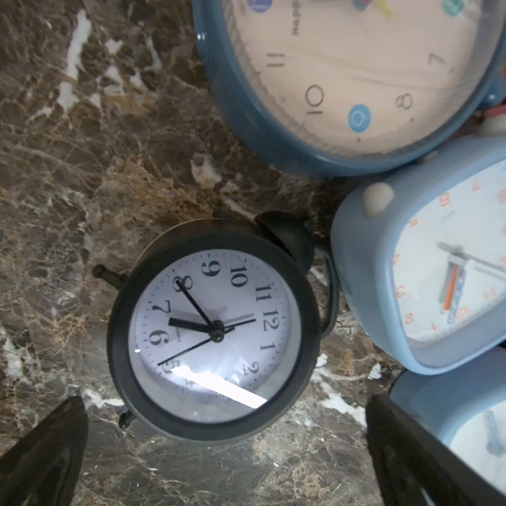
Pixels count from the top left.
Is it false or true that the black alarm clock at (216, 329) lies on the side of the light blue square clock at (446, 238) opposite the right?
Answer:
true
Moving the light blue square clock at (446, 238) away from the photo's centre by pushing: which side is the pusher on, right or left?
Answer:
left
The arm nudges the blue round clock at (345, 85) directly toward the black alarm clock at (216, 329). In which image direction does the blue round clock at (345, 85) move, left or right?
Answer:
left
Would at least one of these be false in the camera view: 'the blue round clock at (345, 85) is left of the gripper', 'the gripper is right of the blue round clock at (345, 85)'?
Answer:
yes
